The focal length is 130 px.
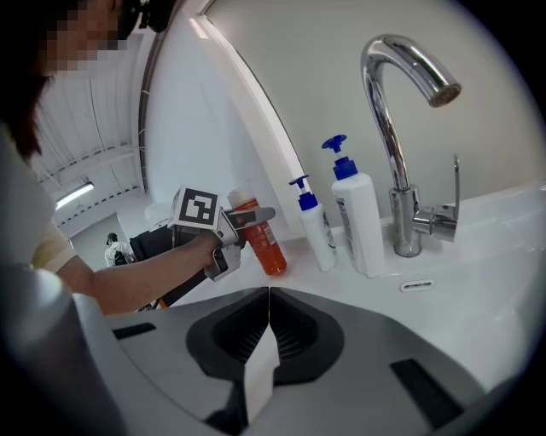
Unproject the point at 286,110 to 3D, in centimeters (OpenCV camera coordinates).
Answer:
(4.6, -37.4, 36.0)

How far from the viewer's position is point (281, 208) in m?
0.346

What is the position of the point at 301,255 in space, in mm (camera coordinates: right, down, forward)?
(71, 87, 309)

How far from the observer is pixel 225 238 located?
0.196 m

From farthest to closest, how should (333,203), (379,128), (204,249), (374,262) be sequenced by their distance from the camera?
1. (333,203)
2. (379,128)
3. (204,249)
4. (374,262)

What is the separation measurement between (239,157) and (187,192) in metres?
0.239

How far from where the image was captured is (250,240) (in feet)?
0.919

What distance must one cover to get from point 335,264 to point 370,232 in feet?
0.347

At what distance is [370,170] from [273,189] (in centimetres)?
28.5

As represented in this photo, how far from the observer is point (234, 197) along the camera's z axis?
26.3 cm

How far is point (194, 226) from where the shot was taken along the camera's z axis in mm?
168

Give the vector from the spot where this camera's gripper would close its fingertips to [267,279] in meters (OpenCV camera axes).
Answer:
(-0.005, 0.089, 0.182)

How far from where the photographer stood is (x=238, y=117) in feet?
0.990

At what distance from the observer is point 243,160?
0.352 m

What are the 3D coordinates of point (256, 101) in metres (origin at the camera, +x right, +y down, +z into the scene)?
(-0.057, -0.411, 0.352)

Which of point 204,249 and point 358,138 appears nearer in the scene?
point 204,249

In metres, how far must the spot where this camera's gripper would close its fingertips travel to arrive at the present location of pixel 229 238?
0.115

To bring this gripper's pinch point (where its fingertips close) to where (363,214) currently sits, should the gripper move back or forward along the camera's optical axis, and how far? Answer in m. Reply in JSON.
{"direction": "forward", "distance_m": 0.029}

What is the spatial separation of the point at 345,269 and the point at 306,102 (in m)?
0.472

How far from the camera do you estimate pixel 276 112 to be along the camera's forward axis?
14.97 inches

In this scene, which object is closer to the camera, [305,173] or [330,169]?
[330,169]

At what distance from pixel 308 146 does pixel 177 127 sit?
722 millimetres

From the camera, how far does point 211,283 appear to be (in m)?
0.359

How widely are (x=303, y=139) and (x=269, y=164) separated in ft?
0.526

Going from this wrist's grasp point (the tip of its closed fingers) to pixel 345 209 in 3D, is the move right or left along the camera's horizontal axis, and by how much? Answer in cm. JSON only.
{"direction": "right", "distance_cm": 10.1}

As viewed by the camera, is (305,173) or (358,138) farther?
(305,173)

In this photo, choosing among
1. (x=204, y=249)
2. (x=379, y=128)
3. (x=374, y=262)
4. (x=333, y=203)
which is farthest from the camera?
(x=333, y=203)
